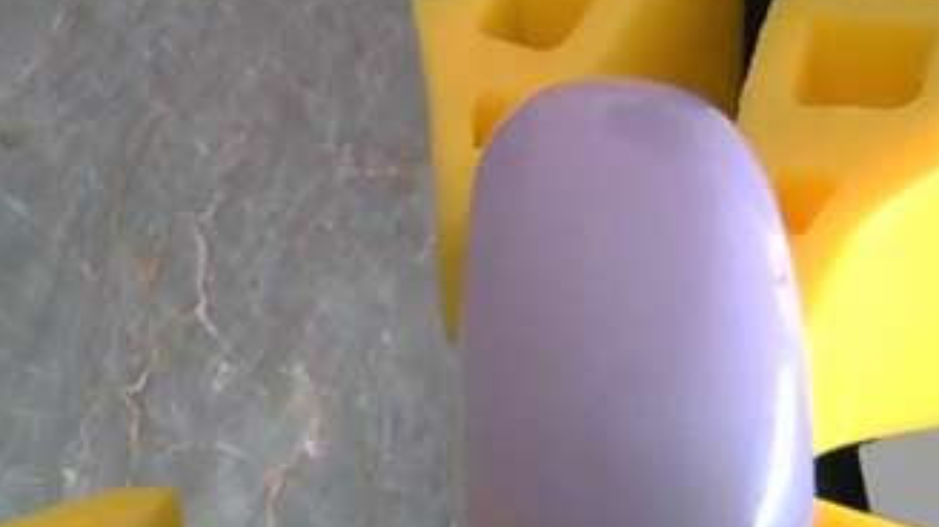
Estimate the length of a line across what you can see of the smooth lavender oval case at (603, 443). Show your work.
Actual size ≈ 2.1 cm
Edge pixels: (459, 443), (808, 443)
Size in the image = 808 - 459 = 349 px
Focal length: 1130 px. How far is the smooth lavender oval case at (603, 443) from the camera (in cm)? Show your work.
Distance from the camera = focal length × actual size / size in the image = 1130 × 2.1 / 349 = 6.8 cm
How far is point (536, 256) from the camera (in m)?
0.068
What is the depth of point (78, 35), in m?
0.410
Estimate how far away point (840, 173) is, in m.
0.087
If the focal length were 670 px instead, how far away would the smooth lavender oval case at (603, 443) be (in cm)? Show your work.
Distance from the camera = focal length × actual size / size in the image = 670 × 2.1 / 349 = 4.0 cm
